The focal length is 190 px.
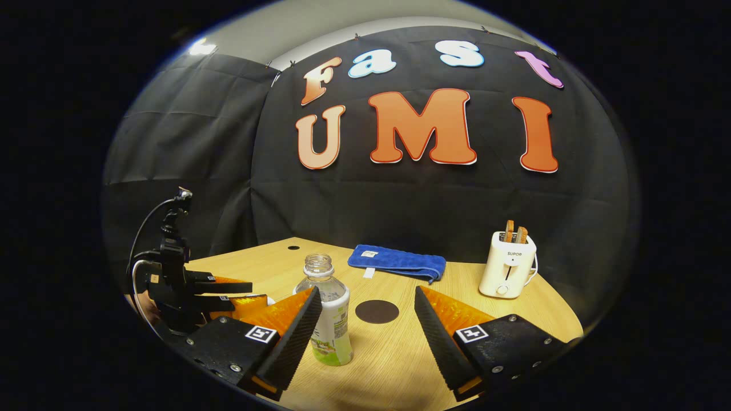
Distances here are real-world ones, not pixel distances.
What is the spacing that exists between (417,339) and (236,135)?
1.321m

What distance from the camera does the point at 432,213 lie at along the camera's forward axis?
568 mm

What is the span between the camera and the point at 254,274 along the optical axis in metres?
0.451

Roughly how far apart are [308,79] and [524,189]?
115.6cm

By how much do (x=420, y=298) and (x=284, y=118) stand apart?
1070mm

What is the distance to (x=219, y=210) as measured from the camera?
798 millimetres

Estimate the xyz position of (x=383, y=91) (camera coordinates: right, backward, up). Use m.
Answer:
(0.062, -0.566, 0.515)

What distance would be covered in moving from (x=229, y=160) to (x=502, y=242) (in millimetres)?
1287

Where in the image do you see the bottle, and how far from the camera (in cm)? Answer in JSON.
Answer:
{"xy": [330, 320], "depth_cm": 15.6}

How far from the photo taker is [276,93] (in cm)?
86.0

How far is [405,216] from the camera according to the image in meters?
0.611

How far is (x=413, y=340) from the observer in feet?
0.781

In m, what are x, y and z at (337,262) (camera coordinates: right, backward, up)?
(-0.100, -0.590, -0.199)

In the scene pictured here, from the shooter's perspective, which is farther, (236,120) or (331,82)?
(236,120)

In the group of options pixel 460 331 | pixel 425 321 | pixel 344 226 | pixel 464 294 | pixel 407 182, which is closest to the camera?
pixel 460 331

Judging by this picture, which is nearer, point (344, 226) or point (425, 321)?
point (425, 321)

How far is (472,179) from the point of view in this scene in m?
0.489

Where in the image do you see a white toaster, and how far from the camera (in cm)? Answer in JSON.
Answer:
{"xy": [507, 265], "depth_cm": 31.0}

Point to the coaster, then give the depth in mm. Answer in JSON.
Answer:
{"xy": [377, 311], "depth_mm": 335}

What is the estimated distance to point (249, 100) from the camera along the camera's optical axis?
2.765 feet
